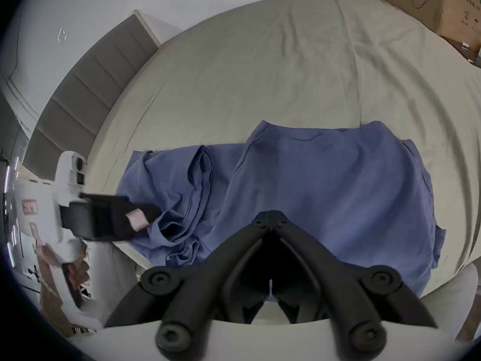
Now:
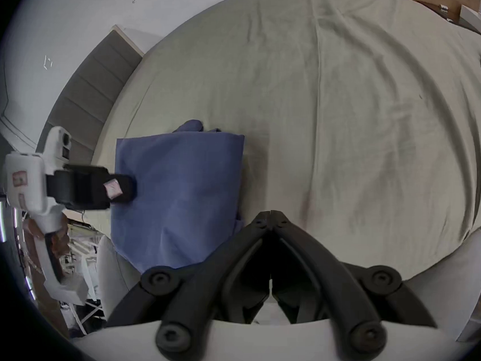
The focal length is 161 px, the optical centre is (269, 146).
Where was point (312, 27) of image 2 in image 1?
[349, 53]
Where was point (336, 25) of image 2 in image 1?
[373, 56]
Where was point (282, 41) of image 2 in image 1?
[320, 63]
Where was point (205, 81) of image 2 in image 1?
[235, 90]
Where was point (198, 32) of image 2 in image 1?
[224, 33]
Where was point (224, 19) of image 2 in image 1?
[253, 24]
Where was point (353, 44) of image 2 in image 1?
[390, 81]
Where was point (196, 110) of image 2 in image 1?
[225, 122]
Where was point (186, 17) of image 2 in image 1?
[209, 14]
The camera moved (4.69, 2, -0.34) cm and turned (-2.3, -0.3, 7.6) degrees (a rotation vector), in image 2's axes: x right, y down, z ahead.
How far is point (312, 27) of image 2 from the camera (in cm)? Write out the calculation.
Match in image 1: (349, 53)
Lens distortion: too large to triangulate
Depth by eye ~ 23.9 cm
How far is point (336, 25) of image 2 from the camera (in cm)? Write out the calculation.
Match in image 1: (373, 56)
Lens distortion: too large to triangulate
Depth by eye ~ 22.1 cm
